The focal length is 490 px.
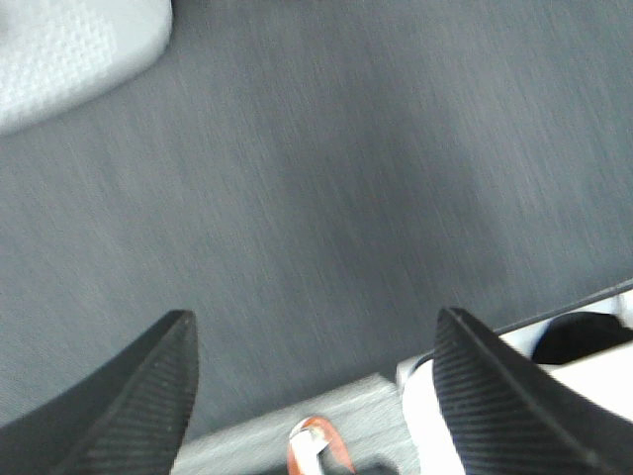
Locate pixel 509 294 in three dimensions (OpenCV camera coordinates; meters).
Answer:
(0.134, 0.054, 0.337)

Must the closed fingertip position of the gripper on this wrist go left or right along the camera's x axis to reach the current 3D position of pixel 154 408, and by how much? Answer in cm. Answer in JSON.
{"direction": "left", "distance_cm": 3.0}

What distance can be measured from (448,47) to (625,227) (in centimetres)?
17.1

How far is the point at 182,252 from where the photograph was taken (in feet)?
1.175

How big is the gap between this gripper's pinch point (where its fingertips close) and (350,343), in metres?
0.233

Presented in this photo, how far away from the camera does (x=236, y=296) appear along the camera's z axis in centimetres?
35.4

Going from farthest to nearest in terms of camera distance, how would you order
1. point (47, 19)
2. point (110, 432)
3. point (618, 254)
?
point (618, 254) → point (47, 19) → point (110, 432)

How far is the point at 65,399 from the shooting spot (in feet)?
0.257

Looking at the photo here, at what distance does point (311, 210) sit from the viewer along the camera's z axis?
1.151 feet

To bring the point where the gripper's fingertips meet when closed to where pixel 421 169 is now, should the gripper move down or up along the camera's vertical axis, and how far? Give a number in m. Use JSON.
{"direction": "up", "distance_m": 0.064}

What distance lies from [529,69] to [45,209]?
364 millimetres

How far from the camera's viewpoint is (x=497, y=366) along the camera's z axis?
89mm

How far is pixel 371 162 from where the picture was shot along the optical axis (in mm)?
348

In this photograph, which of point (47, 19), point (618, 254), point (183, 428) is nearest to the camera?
point (183, 428)

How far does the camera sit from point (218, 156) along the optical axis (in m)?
0.358

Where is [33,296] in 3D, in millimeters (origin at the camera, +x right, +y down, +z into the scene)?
(-210, 60, 367)

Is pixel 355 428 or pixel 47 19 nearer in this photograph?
pixel 47 19

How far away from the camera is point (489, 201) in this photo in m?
0.340

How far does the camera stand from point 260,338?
13.81 inches

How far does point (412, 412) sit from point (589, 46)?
0.278 metres

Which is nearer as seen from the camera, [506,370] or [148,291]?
[506,370]

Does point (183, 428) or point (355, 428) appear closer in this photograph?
point (183, 428)

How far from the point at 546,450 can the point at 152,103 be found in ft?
1.153

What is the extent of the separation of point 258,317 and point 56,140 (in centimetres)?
20.2

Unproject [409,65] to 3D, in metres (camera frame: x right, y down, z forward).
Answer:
(0.067, -0.106, 0.347)

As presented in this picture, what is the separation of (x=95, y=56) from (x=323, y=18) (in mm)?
157

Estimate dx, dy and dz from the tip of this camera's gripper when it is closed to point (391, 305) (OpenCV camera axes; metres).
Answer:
(0.054, 0.031, 0.223)
